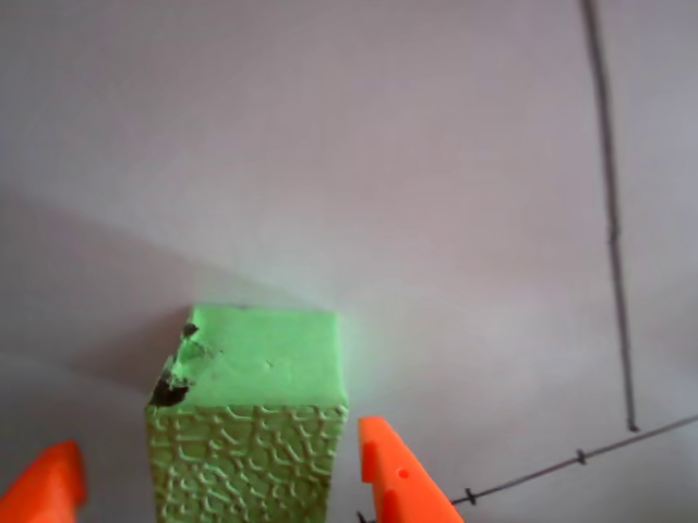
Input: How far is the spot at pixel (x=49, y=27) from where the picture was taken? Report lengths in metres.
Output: 0.081 metres
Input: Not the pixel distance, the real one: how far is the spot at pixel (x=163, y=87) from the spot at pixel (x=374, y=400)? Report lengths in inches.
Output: 4.4 inches
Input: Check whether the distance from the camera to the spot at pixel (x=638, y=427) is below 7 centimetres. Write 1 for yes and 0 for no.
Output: 0
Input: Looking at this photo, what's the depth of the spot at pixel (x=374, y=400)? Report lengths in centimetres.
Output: 13.3 centimetres
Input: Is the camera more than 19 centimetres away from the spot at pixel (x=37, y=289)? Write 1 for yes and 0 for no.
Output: 0
